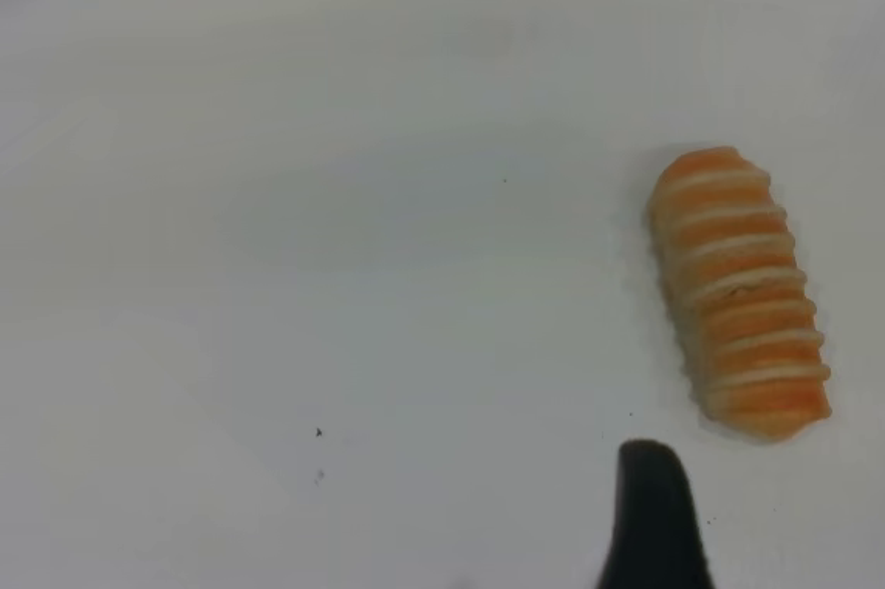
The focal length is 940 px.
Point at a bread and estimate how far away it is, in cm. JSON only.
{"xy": [734, 280], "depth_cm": 44.2}
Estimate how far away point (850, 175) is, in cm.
50.8
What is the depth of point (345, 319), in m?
0.483
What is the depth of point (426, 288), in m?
0.489
